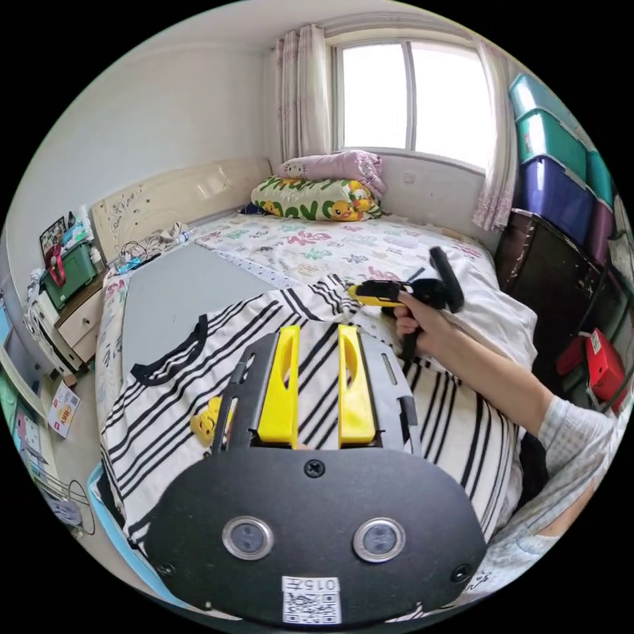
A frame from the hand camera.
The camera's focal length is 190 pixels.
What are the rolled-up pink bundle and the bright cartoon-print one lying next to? The wall below the window
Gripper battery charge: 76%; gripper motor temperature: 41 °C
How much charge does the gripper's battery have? 76%
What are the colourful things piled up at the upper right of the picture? Plastic storage boxes
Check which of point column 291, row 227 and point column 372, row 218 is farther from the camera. Between point column 372, row 218 and point column 291, row 227, the one that lies farther from the camera is point column 372, row 218.
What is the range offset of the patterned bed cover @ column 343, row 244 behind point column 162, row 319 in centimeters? In this image, the patterned bed cover @ column 343, row 244 is behind point column 162, row 319 by roughly 44.7 cm.
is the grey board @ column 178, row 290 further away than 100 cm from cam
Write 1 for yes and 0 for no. 0
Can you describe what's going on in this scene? Someone in a light checked sleeve is holding a black and yellow gripper over a striped shirt spread out on a bed. The bedroom has a bright window with pale curtains, and plastic storage boxes are stacked along the right side. A second black and yellow gripper fills the foreground.
